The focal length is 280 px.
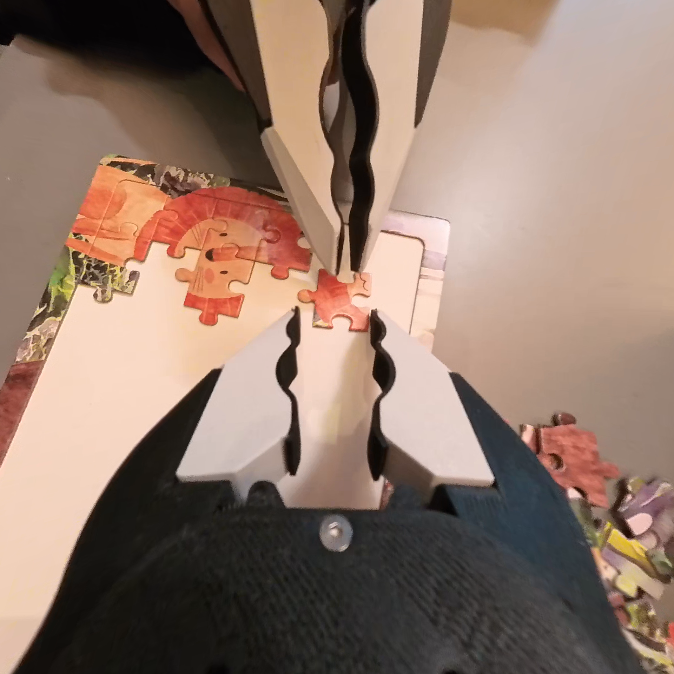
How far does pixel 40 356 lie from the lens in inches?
5.97

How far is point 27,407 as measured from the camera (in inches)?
5.76

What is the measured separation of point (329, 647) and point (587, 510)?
6.08 inches

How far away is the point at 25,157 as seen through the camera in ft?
0.577

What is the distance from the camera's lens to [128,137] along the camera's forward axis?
0.178m

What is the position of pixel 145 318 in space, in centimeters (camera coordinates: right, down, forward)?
(-10.5, -1.0, 15.6)

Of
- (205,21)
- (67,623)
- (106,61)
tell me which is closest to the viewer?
(67,623)

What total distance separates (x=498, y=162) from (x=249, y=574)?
225 millimetres

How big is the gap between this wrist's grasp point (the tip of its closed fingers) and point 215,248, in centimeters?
8.0

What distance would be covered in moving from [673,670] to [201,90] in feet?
1.280

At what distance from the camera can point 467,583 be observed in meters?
0.044

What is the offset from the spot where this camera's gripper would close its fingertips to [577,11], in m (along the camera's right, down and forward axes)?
(0.168, -0.213, 0.044)

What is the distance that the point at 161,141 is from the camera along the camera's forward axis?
7.00 inches

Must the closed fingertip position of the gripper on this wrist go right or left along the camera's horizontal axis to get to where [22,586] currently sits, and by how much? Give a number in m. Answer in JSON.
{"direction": "left", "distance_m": 0.145}

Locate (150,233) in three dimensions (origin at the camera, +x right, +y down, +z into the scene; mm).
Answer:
(-109, -60, 165)

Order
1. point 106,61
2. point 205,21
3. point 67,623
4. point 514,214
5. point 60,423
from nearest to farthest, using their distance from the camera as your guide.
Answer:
point 67,623, point 205,21, point 60,423, point 514,214, point 106,61

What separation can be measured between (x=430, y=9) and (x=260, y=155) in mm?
109

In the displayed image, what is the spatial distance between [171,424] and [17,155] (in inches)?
9.09

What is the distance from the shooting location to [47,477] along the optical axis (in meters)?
0.139

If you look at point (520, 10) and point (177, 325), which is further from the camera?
point (520, 10)

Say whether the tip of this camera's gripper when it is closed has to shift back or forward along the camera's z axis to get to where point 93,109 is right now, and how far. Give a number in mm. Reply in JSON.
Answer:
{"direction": "forward", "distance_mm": 30}

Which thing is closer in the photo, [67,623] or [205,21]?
[67,623]

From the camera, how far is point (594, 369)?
0.149 meters

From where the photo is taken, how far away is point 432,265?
0.161 metres

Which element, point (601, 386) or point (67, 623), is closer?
point (67, 623)

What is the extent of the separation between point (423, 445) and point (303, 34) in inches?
5.16

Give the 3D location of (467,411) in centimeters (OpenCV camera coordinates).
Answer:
(3.6, 2.1, 7.8)
